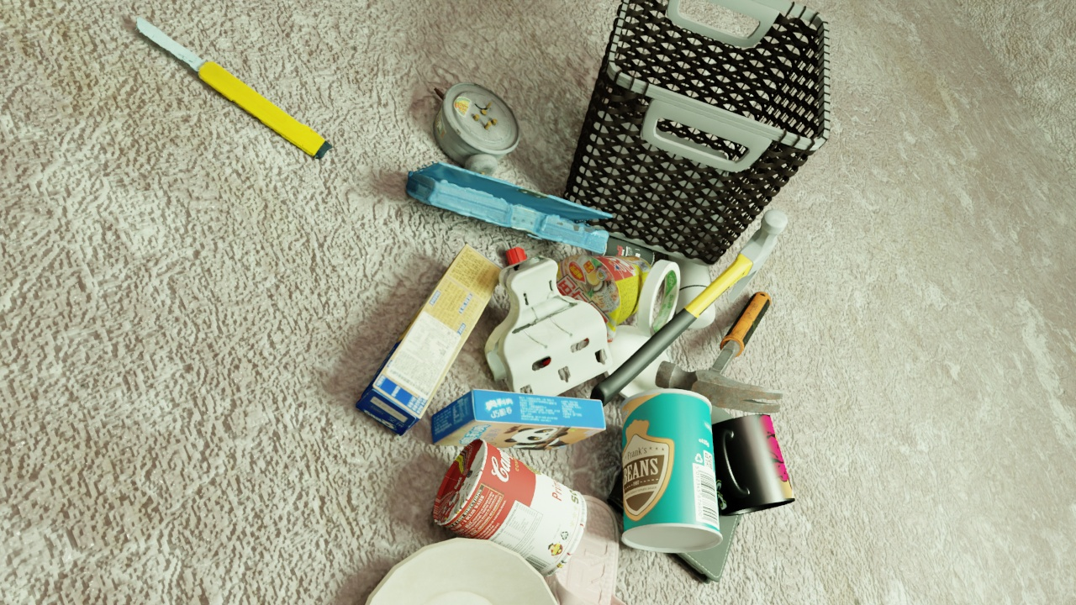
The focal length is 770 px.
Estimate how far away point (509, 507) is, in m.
0.679
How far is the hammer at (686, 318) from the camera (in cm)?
90.5
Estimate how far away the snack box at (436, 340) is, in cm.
77.3
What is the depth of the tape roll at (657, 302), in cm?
92.5
